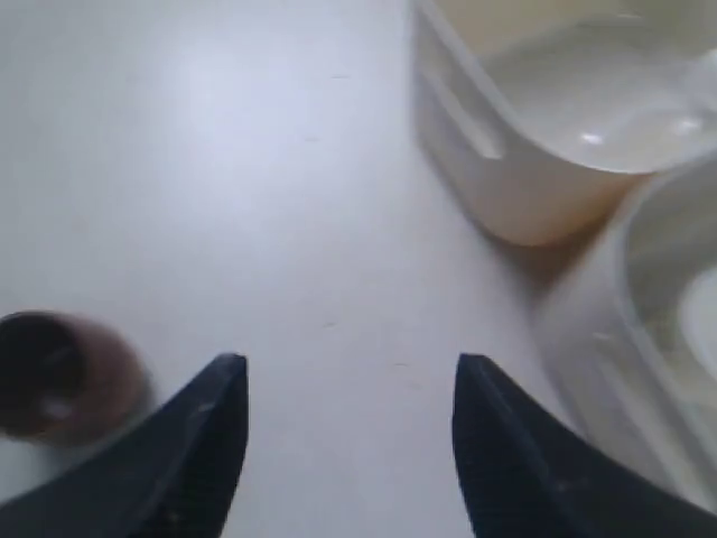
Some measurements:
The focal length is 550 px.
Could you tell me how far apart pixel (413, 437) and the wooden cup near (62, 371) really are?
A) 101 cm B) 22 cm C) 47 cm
B
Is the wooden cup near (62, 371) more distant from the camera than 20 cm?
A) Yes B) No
A
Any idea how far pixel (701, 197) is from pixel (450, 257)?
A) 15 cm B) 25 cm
A
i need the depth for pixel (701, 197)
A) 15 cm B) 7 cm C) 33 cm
C
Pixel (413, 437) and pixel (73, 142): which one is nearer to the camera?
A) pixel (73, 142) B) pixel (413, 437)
B
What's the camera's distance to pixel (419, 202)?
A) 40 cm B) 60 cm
A
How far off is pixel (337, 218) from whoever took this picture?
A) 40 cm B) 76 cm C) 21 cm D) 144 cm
A
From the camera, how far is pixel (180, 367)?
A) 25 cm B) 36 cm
B
